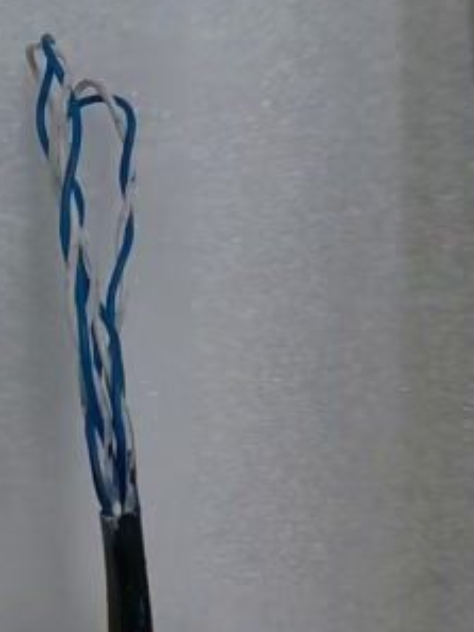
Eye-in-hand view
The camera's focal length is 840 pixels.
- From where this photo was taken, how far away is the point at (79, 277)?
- 12 centimeters.
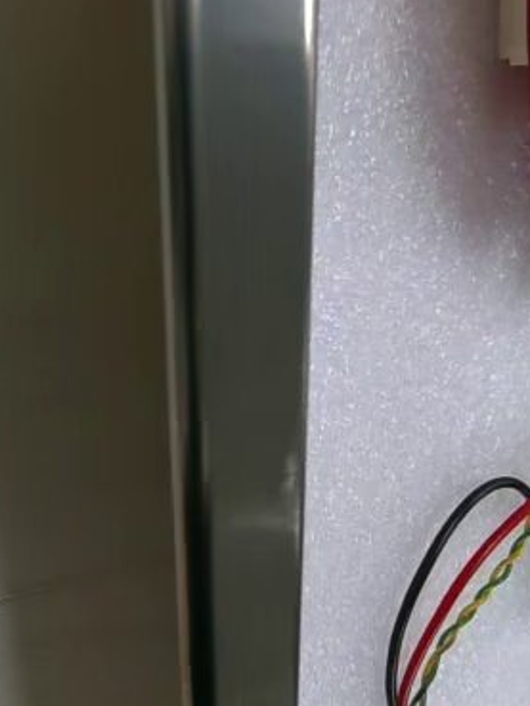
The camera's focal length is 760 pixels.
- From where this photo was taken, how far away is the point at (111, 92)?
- 10 centimeters.
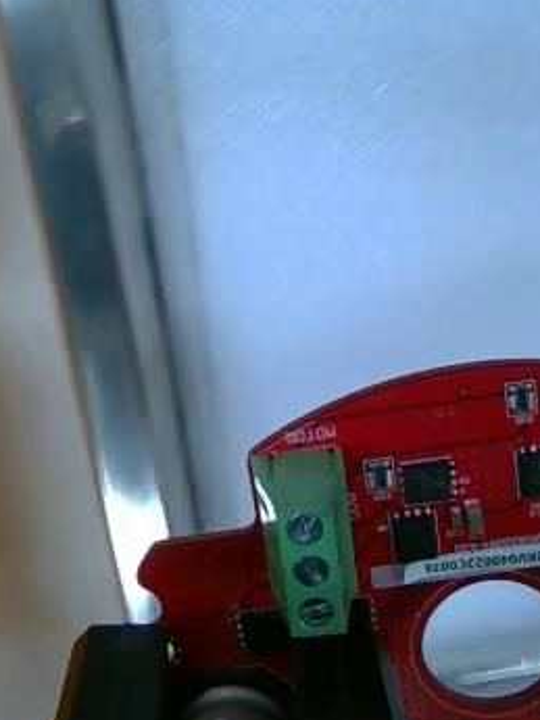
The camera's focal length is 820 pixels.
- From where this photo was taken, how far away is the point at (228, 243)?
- 17 centimeters.
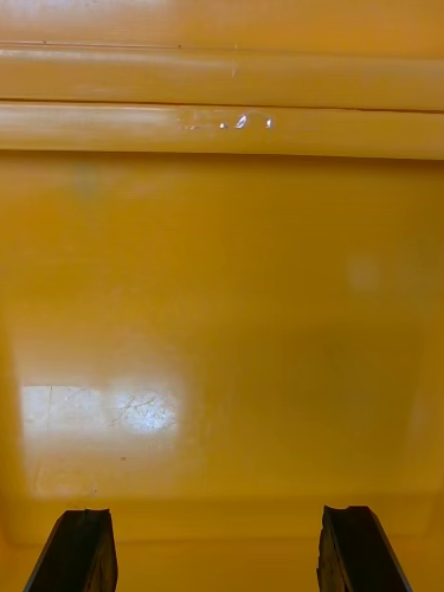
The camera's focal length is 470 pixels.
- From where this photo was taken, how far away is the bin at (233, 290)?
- 25 centimeters.
